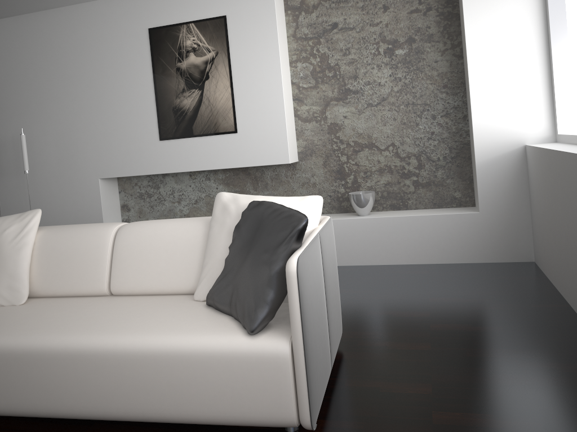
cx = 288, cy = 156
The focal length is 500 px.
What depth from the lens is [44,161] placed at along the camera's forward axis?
15.7 ft

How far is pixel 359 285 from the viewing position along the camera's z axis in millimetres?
3492

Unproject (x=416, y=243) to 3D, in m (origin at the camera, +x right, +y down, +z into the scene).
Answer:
(1.01, 0.68, 3.89)

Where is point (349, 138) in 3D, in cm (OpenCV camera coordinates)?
(52, -15, 427)

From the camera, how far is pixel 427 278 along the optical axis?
138 inches

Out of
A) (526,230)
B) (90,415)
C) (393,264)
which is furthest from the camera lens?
(393,264)

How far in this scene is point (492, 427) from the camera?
1.73 metres

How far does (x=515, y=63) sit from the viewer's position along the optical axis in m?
3.63

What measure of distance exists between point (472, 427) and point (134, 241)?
170 cm

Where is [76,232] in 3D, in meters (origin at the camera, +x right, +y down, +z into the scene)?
(-1.12, 0.40, 2.63)

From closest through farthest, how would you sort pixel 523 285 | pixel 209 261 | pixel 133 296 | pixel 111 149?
pixel 209 261 → pixel 133 296 → pixel 523 285 → pixel 111 149

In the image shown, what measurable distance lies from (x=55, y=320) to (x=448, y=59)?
3328 mm

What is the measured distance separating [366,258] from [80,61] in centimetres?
314

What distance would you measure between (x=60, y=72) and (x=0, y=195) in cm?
141

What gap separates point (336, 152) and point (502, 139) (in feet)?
4.36

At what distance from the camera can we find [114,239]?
8.45ft

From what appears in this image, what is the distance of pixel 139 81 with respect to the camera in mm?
4462

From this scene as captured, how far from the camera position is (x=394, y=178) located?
4.19 m

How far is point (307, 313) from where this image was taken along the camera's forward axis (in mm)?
1740

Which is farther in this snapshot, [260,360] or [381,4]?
[381,4]

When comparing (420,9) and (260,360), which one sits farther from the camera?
(420,9)

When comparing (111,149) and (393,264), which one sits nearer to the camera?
(393,264)

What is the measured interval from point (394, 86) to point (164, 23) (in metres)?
2.07
